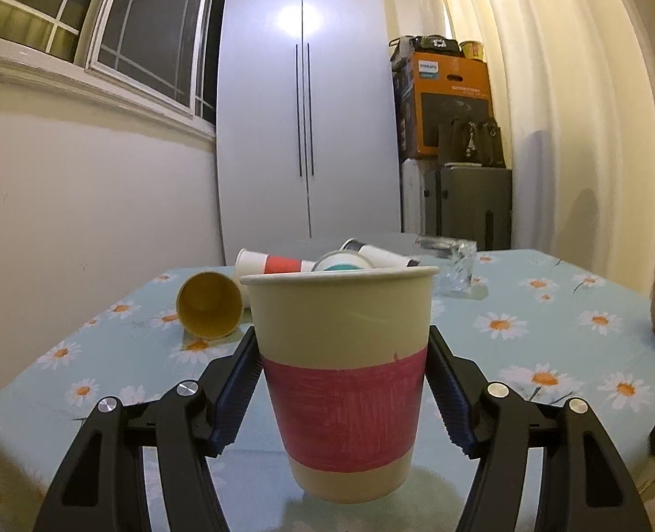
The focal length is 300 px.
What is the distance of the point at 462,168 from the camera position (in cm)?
104.2

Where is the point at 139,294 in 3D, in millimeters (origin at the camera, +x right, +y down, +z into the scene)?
(-310, 49, 415)

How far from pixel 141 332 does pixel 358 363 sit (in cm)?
31.3

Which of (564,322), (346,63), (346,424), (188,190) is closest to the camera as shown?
(346,424)

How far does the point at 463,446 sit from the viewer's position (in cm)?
6.5

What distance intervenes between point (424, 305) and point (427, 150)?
1351 millimetres

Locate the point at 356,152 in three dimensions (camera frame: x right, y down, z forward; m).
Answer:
(0.151, -0.612, 1.505)

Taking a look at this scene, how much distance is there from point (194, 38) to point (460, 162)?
148.9 cm

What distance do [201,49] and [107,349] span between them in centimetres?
165.0

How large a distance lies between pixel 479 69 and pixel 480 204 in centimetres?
74.0

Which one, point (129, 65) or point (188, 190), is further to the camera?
point (188, 190)

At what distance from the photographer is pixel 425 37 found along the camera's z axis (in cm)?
109.6

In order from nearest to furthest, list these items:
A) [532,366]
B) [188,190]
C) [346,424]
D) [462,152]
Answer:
1. [346,424]
2. [532,366]
3. [462,152]
4. [188,190]

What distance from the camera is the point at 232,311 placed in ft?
0.977

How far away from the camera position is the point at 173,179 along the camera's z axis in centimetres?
109.2

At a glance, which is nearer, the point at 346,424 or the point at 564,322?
the point at 346,424

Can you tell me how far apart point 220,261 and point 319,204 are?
0.653 meters

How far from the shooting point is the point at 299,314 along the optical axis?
0.266 feet

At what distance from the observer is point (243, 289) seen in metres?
0.311

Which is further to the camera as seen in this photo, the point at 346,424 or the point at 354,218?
the point at 354,218

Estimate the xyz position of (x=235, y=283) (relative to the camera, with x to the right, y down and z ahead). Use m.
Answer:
(-0.094, 0.018, 0.290)

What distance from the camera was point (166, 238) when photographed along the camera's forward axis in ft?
3.464

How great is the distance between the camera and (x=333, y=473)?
8.7cm
